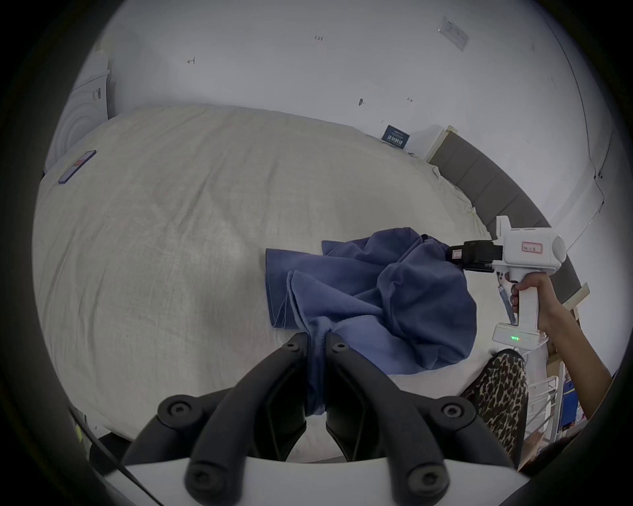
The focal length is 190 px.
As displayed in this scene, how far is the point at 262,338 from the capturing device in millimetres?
189

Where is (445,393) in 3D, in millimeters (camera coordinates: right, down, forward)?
(215, 235, 204)

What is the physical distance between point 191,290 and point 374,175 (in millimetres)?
549

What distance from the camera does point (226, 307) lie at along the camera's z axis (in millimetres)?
194

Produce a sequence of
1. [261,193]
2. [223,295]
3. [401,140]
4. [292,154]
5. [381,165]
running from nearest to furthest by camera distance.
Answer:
1. [223,295]
2. [261,193]
3. [292,154]
4. [381,165]
5. [401,140]

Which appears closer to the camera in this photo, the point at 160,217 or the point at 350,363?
the point at 350,363

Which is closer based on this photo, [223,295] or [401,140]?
[223,295]

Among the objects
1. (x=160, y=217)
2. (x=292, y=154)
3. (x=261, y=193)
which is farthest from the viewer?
(x=292, y=154)

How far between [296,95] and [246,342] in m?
1.11

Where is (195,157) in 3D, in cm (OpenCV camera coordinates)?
(-27.3, -21.4, 32.4)

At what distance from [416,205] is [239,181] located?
0.49 metres

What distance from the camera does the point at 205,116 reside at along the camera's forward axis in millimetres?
504

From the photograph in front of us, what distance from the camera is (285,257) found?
10.06 inches

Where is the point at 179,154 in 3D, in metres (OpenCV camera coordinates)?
(-0.321, -0.231, 0.316)

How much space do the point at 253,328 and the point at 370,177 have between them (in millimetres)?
498

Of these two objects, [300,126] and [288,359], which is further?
[300,126]

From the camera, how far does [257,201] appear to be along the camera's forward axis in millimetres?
305

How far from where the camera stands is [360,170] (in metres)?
0.51

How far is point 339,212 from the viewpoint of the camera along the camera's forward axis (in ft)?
1.18

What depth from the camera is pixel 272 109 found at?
807 mm

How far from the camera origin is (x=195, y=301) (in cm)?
18.3

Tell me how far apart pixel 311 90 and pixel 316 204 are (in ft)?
2.84

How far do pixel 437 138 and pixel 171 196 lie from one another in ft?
4.83
